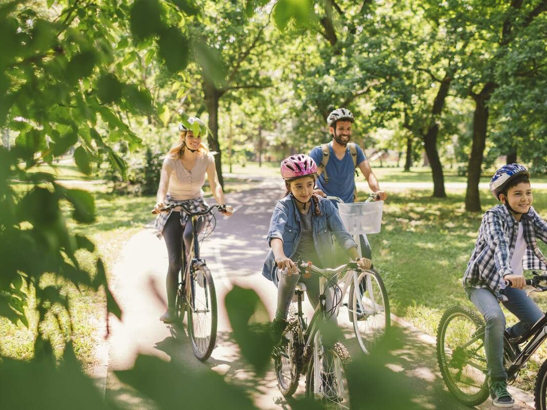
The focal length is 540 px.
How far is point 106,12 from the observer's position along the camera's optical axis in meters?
1.49

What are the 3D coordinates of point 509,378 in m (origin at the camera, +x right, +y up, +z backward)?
(1.71, -1.26, -3.83)

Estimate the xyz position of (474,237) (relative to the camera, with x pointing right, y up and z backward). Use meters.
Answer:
(4.80, -0.78, -12.63)

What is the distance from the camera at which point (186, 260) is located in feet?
18.2

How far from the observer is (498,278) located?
12.4ft

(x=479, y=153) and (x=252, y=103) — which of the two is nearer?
(x=479, y=153)

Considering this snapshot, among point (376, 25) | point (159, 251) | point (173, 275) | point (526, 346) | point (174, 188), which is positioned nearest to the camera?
point (526, 346)

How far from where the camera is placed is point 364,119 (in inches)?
789

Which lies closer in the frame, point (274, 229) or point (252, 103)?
point (274, 229)

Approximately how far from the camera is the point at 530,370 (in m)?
4.82

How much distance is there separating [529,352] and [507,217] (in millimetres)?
951

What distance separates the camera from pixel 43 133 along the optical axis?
1.03 meters

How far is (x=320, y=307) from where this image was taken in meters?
1.32

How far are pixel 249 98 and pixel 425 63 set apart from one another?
40.4 feet

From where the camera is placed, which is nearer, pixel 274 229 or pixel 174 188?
pixel 274 229

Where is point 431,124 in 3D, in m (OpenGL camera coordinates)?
(6.27, 3.18, -21.06)

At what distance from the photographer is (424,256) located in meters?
0.93

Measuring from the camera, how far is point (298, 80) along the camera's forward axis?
17.0 m

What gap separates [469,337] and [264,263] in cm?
161

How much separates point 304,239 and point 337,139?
6.11 ft

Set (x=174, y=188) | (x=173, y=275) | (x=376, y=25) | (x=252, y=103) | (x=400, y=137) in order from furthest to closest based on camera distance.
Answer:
(x=400, y=137) > (x=252, y=103) > (x=376, y=25) > (x=174, y=188) > (x=173, y=275)

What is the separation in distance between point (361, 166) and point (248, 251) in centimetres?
461

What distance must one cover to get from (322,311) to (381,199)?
15.1ft
